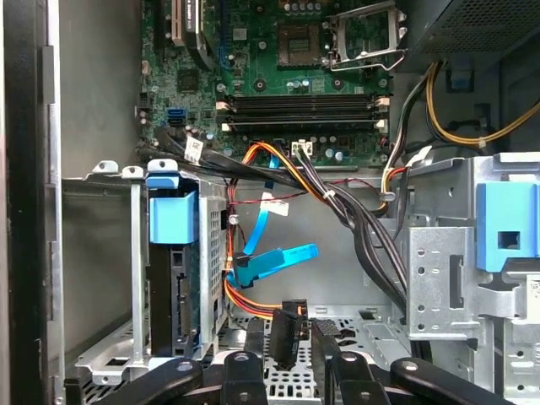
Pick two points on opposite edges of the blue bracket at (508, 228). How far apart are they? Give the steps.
Actual size: about 3.8 cm
Edges: (508, 181), (508, 257)
Size in pixels = 257 - 181 = 76 px
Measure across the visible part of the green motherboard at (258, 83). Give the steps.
Actual size: about 24.4 cm
Edges: (142, 83), (391, 83)
Size in pixels = 391 - 142 = 249 px
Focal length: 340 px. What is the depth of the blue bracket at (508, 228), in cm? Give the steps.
Depth = focal length * actual size / size in pixels = 340 * 3.8 / 76 = 17.0 cm
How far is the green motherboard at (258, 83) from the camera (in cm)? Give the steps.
Depth = focal length * actual size / size in pixels = 340 * 24.4 / 249 = 33.3 cm
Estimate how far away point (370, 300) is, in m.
0.341
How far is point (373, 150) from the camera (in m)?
0.321
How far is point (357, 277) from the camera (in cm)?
34.1
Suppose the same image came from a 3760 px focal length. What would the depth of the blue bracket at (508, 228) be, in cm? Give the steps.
Depth = focal length * actual size / size in pixels = 3760 * 3.8 / 76 = 188.0 cm
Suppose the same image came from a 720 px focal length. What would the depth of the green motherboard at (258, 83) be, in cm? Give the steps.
Depth = focal length * actual size / size in pixels = 720 * 24.4 / 249 = 70.6 cm
